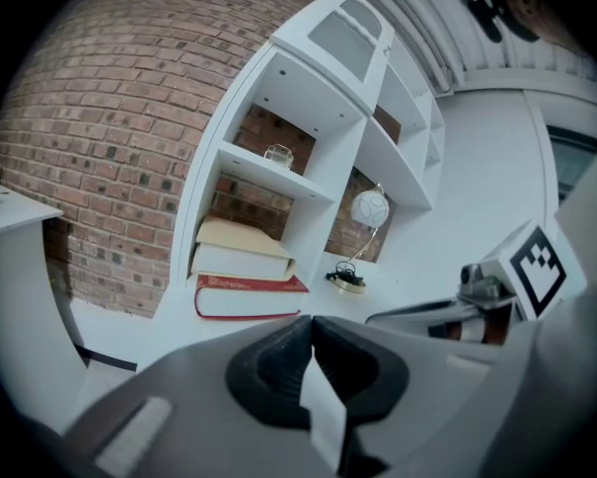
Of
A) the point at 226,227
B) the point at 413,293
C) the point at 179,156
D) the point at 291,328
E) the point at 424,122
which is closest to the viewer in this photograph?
the point at 291,328

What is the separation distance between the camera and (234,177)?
484mm

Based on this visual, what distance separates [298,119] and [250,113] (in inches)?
7.57

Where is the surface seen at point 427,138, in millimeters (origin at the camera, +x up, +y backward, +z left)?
(487, -484, -608)

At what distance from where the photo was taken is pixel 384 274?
33.27 inches

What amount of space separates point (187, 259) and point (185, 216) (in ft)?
0.233

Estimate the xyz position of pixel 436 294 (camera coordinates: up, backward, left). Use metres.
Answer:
(-0.284, -0.551, -0.696)

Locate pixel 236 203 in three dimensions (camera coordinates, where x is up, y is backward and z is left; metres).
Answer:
(0.126, -0.511, 0.224)

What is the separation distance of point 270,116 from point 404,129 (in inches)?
26.31

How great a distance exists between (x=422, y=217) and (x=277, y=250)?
885mm

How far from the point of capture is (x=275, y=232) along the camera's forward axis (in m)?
0.605

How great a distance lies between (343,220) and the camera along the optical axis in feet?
2.498

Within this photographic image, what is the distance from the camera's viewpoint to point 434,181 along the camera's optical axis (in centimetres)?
64.3

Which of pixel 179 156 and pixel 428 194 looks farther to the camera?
pixel 428 194

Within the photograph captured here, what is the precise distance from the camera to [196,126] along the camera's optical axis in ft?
1.243

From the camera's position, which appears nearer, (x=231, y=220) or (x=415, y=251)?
(x=231, y=220)

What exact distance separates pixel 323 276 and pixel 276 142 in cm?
53.4

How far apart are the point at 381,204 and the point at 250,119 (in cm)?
54.3

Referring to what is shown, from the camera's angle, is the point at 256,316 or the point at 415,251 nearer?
the point at 256,316

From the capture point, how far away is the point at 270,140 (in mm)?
499

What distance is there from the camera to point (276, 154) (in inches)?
11.42

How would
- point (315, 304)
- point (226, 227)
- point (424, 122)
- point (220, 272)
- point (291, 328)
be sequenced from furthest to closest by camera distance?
1. point (424, 122)
2. point (315, 304)
3. point (226, 227)
4. point (220, 272)
5. point (291, 328)

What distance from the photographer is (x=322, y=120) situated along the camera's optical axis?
37.7cm
